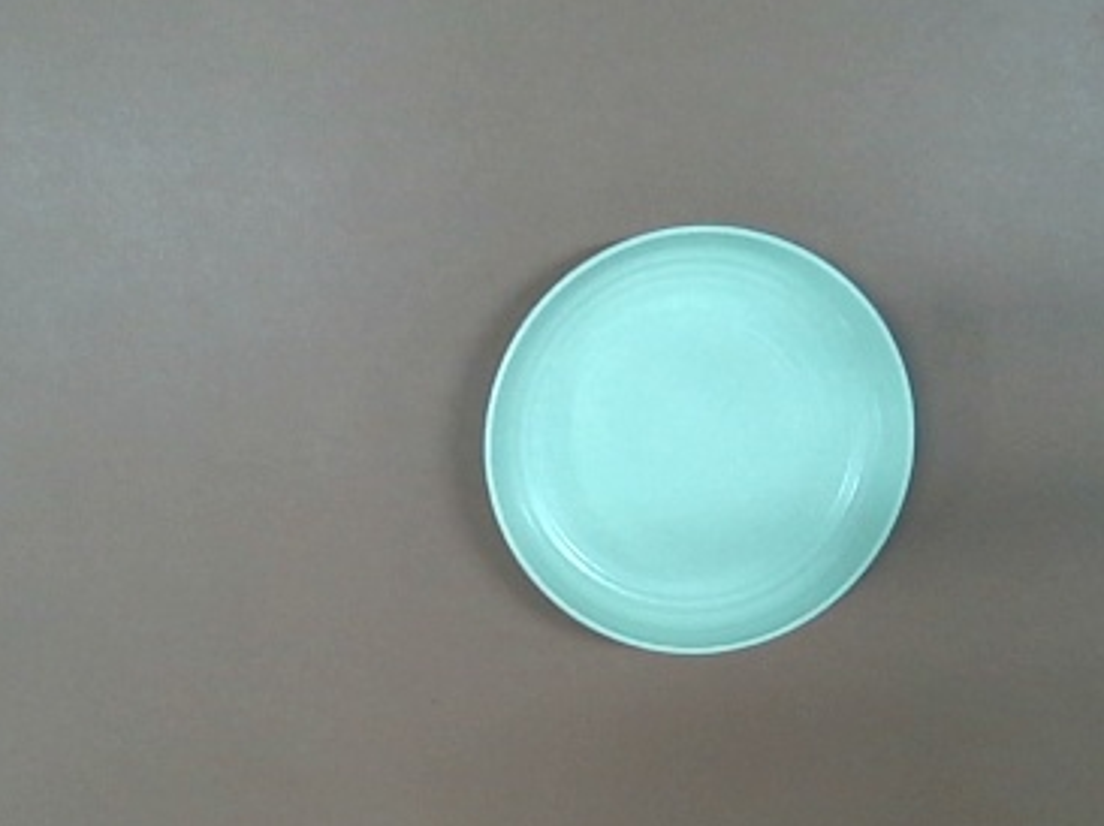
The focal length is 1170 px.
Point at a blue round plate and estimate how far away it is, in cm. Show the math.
Position in the image: (698, 411)
Endpoints: (487, 440), (912, 440)
Size in pixels = 912 - 487 = 425 px
Physical size ≈ 19.9 cm
Distance from the camera = focal length × physical size / size in pixels = 1170 × 19.9 / 425 = 54.8 cm
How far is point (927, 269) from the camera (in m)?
0.55
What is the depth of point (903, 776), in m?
0.61
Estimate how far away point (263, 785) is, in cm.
59.9
